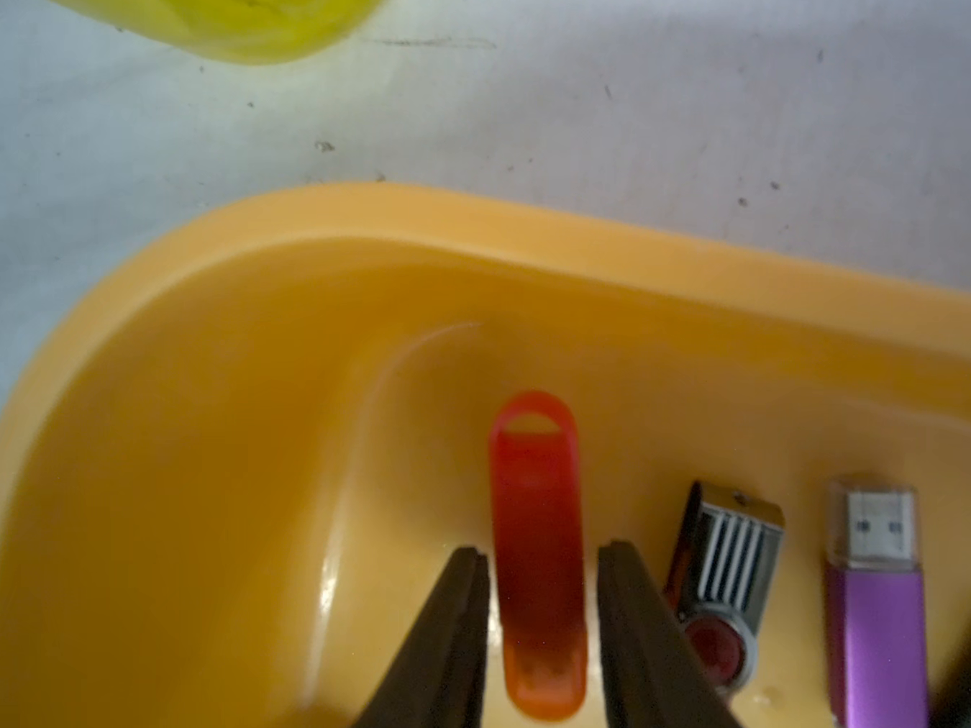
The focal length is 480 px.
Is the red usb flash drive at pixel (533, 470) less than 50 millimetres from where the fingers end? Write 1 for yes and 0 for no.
1
